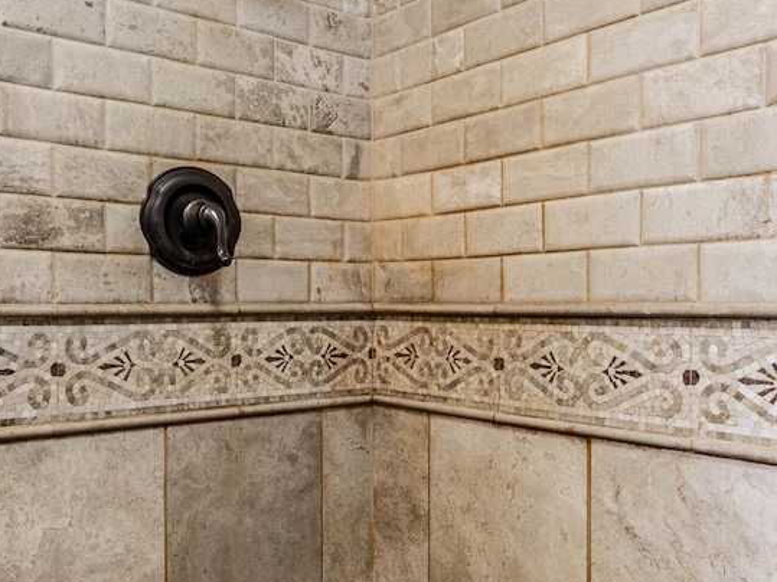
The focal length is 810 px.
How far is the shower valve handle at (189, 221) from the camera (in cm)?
135.0
